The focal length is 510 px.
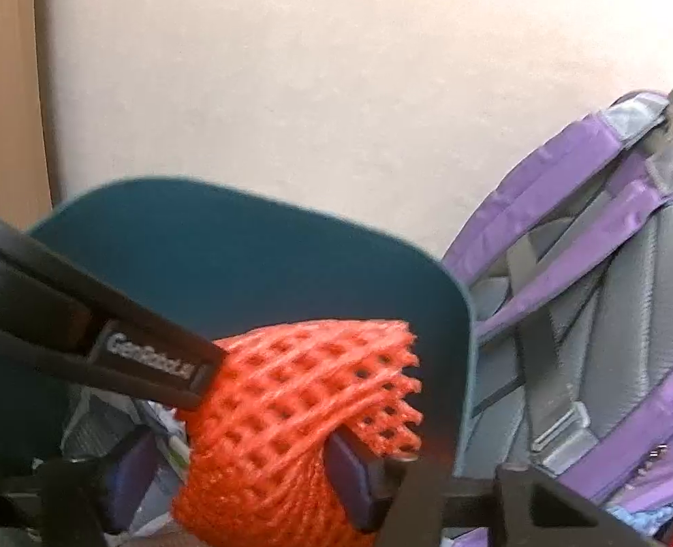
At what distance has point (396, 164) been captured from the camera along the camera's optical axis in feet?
1.853

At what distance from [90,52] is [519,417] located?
2.154 ft

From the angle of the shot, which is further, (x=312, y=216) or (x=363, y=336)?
(x=312, y=216)

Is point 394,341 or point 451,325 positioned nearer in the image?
point 394,341

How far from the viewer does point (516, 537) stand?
66mm

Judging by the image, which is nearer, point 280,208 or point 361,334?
point 361,334

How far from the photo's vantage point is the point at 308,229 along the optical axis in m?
0.292

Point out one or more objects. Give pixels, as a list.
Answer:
- orange mesh net (289, 447)

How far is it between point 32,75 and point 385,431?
648 mm

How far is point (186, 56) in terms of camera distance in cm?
56.2

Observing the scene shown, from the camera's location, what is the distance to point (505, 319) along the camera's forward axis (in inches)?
13.89

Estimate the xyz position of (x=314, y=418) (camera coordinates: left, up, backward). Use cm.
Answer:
(0.5, -3.3, -11.4)

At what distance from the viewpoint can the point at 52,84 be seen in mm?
623

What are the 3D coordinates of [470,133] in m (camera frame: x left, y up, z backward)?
(-0.147, 0.151, -0.521)

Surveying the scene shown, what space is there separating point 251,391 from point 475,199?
487 millimetres

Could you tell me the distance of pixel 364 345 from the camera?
12.6 cm

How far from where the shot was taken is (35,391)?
249 millimetres

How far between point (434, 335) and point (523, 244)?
209 mm
